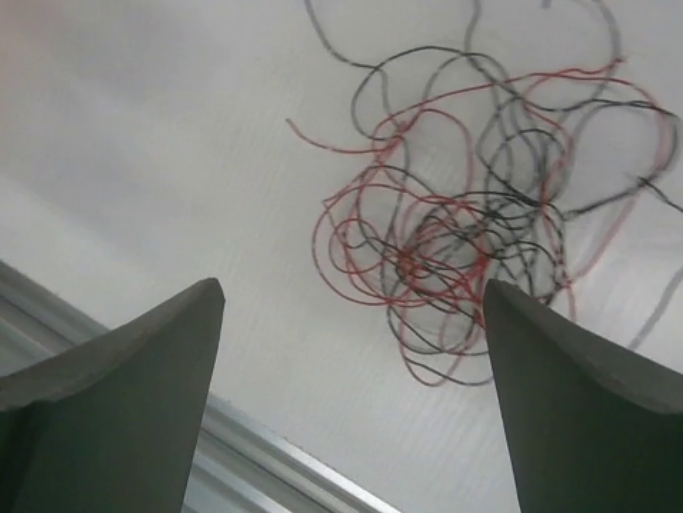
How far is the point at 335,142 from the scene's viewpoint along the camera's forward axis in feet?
1.12

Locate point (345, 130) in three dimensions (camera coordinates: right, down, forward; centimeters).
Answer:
(0.2, -7.7, 33.8)

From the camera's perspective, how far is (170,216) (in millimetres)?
375

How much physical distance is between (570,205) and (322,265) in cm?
15.0

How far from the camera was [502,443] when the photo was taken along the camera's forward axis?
0.33 meters

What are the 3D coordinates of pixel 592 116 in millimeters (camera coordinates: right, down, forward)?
(138, -77, 300)

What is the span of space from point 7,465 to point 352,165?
29.1cm

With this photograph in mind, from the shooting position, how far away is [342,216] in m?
0.34

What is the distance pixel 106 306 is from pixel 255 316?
11.3 centimetres

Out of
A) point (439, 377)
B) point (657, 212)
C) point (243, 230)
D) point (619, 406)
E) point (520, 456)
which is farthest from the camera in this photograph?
point (243, 230)

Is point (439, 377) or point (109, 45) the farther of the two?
point (109, 45)

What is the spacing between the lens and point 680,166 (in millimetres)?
290

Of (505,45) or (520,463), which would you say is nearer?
(520,463)

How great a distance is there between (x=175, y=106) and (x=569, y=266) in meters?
0.27

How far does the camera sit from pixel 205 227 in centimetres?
36.9

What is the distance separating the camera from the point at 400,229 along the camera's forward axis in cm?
33.3

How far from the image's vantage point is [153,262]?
38.1 cm

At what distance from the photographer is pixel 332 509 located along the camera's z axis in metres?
0.36

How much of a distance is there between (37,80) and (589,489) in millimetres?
435

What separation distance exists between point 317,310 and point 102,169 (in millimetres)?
182

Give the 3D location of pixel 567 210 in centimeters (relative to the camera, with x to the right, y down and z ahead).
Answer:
(12.6, -2.6, 30.7)

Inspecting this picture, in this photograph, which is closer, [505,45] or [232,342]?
[505,45]

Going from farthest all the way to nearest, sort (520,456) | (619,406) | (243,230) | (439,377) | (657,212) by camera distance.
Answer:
(243,230), (439,377), (657,212), (520,456), (619,406)
